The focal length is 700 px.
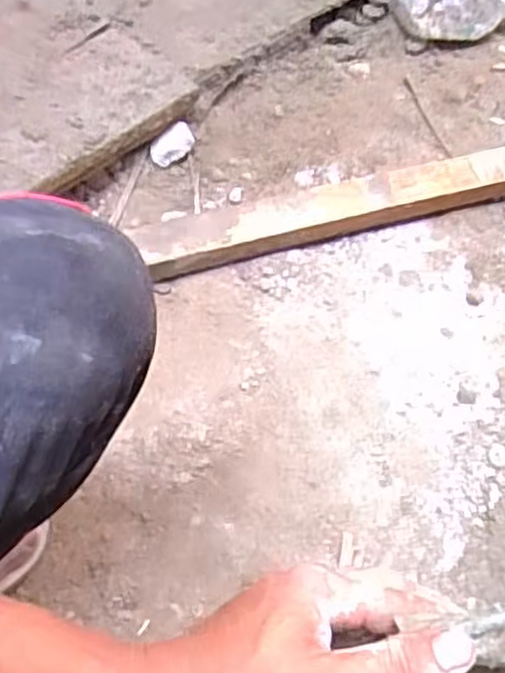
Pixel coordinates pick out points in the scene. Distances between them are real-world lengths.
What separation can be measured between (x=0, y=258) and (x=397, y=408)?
17.12 inches

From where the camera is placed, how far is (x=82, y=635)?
0.925 ft

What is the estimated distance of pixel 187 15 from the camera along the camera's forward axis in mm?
849

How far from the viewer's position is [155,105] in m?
0.735

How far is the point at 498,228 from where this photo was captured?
0.752 metres

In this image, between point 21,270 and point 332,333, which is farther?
point 332,333

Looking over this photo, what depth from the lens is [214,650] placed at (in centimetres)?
27.9

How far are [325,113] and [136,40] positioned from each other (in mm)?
234

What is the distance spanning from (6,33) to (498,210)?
1.949 feet

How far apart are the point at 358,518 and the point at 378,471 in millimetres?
45

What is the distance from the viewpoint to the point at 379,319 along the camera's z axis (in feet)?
2.263

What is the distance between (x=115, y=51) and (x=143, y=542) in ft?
1.772

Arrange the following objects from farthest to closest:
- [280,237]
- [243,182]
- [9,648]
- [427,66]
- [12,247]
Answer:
[427,66], [243,182], [280,237], [12,247], [9,648]

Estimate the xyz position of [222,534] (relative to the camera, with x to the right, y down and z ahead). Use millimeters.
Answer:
(-26, 171, 603)

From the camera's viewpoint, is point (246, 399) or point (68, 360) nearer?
point (68, 360)

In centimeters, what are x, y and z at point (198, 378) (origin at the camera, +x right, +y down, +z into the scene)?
(-5.1, 4.0, 66.1)

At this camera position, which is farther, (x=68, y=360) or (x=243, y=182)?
(x=243, y=182)

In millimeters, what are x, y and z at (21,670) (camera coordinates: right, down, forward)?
(-88, 127, 265)

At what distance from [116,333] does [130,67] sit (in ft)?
1.850

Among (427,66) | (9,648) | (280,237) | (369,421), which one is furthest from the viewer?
(427,66)

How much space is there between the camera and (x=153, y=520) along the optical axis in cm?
61.0

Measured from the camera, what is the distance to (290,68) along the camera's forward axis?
0.840 m

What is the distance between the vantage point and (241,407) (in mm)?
648
